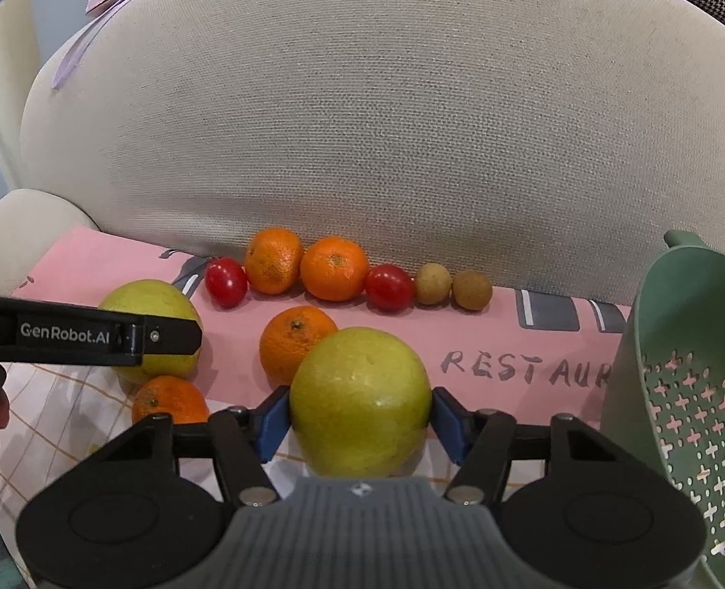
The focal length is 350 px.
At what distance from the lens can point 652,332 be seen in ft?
0.520

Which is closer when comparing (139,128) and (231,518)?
(231,518)

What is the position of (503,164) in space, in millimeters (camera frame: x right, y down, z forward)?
(87, -82, 198)

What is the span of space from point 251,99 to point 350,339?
192mm

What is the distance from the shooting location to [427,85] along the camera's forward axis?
0.186m

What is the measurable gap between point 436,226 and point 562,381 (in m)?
0.128

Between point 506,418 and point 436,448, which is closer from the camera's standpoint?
point 506,418

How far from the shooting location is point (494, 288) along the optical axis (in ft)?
0.793

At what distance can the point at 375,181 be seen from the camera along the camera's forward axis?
8.81 inches

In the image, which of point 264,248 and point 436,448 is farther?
point 264,248

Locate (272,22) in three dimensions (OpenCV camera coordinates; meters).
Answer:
(-0.062, -0.188, 0.184)

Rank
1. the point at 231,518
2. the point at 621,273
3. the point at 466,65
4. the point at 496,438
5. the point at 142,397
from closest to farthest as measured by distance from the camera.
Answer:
the point at 231,518
the point at 496,438
the point at 142,397
the point at 466,65
the point at 621,273

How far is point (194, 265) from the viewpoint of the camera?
268 mm

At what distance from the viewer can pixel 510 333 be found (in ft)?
0.683

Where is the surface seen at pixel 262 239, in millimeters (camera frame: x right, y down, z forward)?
(-70, -39, 240)

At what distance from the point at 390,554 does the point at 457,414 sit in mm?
65

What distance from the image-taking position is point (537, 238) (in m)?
0.216

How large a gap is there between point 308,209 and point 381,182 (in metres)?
0.056

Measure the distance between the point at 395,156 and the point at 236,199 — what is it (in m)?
0.124

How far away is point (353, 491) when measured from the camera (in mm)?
56

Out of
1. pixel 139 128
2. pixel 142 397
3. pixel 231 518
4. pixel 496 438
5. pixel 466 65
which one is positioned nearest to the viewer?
pixel 231 518

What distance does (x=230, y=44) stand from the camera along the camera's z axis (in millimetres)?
195

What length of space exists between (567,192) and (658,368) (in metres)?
0.134
